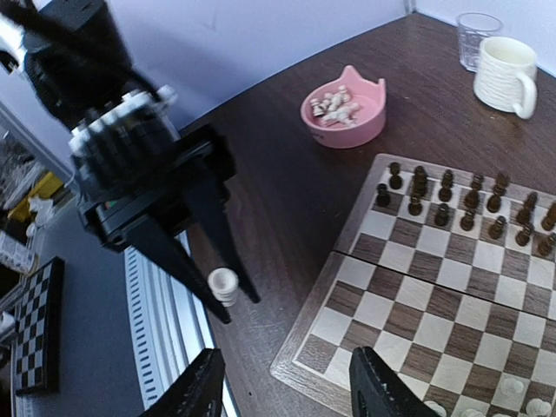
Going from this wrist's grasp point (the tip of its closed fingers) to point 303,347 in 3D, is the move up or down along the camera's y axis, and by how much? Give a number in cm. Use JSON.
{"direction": "down", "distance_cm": 8.0}

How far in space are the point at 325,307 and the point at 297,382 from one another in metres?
0.078

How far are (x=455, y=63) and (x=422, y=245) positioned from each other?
0.398m

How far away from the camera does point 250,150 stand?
0.486 metres

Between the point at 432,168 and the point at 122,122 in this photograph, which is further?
the point at 432,168

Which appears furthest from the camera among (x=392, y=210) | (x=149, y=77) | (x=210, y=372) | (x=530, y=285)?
(x=149, y=77)

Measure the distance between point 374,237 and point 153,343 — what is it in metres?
0.309

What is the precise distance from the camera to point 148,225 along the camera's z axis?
0.477 feet

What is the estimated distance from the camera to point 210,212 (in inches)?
6.18

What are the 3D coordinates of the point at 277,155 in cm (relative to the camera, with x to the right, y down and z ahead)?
(-0.7, -7.8, 45.6)

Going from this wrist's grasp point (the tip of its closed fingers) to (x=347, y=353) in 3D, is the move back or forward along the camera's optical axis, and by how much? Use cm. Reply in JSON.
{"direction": "forward", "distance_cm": 14.9}

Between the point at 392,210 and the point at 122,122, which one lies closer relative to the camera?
the point at 122,122

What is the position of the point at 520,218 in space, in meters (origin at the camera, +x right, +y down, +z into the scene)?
(0.247, 0.013, 0.236)

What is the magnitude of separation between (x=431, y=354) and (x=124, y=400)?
37.6 cm

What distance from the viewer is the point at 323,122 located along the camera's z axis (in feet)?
1.411

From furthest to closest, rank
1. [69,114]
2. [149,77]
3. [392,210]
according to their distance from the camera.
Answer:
[149,77]
[392,210]
[69,114]

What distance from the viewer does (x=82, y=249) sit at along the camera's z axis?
0.507 m

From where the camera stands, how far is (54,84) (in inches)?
4.95

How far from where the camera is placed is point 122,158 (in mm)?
80

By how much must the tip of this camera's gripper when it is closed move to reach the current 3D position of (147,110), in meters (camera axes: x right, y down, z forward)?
(-0.045, -0.085, -0.007)

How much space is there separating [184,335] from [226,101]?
1.745 ft

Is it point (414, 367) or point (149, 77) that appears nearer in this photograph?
point (414, 367)

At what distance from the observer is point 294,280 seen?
32.9 cm

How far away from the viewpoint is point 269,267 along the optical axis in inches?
13.78

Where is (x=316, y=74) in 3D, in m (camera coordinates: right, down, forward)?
(0.070, -0.267, 0.556)

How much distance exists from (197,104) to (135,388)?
1.934ft

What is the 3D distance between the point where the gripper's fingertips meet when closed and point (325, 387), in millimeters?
180
